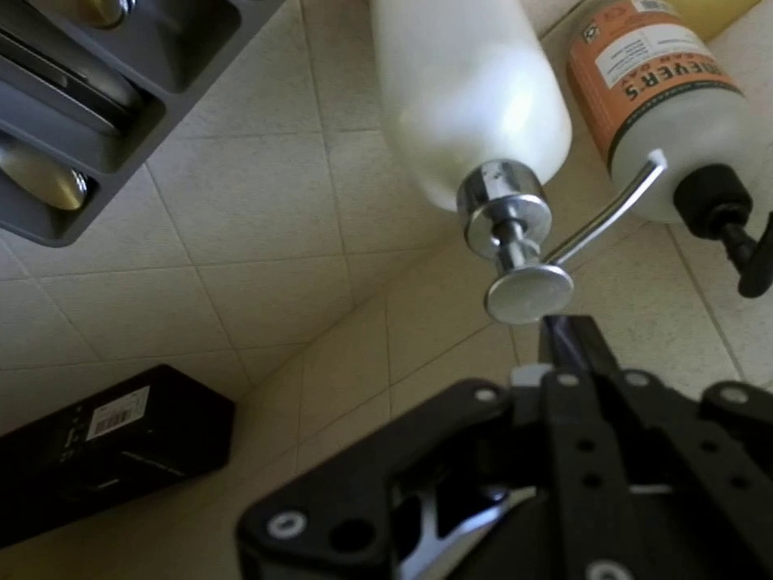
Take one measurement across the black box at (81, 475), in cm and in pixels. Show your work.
Real size ≈ 9.9 cm
Endpoints: (57, 411), (95, 512)
Size in pixels = sqrt((95 - 57)^2 + (512 - 411)^2) = 108 px
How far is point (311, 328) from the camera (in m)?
0.497
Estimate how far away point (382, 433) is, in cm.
10.7
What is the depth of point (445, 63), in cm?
21.0
